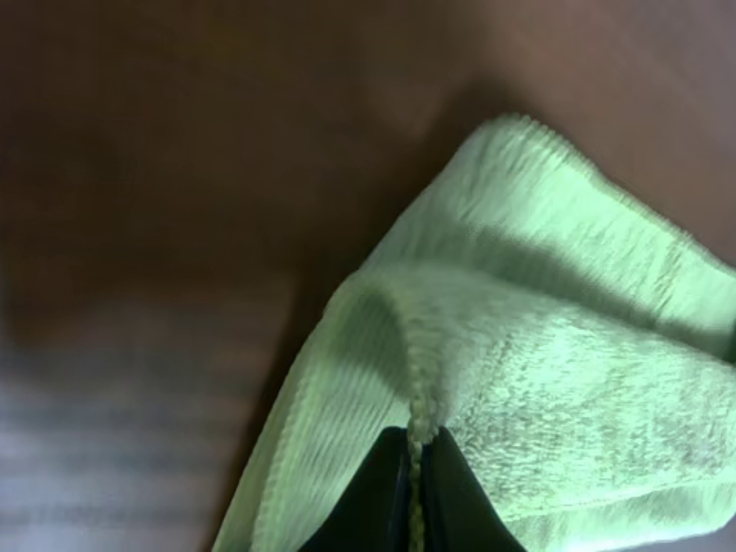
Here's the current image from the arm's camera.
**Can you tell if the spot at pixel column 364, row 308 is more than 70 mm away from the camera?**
Yes

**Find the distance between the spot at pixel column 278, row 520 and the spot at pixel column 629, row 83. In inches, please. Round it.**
Approximately 7 in

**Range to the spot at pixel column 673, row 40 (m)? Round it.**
Approximately 0.17 m

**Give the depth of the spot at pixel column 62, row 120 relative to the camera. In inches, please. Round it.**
Approximately 4 in

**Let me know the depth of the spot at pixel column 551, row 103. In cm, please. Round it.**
Approximately 15 cm

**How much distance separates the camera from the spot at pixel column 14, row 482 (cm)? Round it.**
Approximately 10 cm

